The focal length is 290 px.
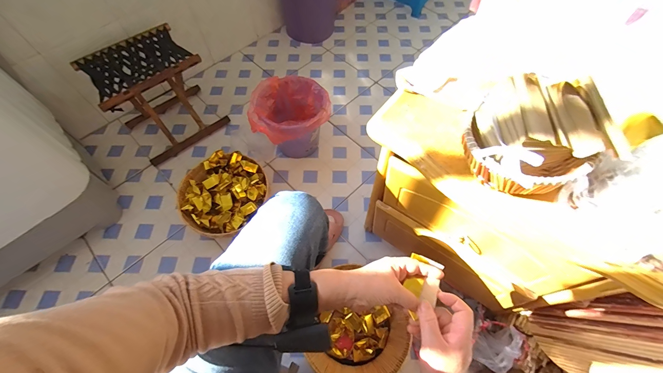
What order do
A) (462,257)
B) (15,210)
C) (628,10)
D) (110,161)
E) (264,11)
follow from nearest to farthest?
1. (628,10)
2. (462,257)
3. (15,210)
4. (110,161)
5. (264,11)

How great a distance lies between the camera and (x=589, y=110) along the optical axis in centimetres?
34.0

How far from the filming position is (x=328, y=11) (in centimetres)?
142.4

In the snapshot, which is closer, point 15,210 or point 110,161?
point 15,210

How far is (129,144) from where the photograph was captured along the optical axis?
1165 mm

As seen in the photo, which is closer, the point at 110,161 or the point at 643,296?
the point at 643,296

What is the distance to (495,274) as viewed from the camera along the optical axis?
60.2cm

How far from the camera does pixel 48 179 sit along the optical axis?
73.0cm

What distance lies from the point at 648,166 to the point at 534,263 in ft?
0.714

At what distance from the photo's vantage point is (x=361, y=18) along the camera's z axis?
1536 mm

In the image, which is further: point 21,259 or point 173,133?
point 173,133

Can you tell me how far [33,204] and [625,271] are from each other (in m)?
1.196

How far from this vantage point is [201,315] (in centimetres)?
33.3

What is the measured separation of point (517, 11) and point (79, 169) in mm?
1075

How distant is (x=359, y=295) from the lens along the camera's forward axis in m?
0.376

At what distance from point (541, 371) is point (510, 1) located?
2.555ft

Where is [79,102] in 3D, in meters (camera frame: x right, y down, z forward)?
(-0.909, -0.303, 1.040)

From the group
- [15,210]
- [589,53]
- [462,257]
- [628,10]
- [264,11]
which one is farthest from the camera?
[264,11]

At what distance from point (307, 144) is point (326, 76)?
470 mm

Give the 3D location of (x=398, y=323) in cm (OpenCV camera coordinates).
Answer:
(18.5, 37.8, 79.6)

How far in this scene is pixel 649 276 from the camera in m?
0.379

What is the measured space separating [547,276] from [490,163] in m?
0.284

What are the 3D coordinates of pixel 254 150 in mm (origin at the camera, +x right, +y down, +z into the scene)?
(-283, -132, 1064)
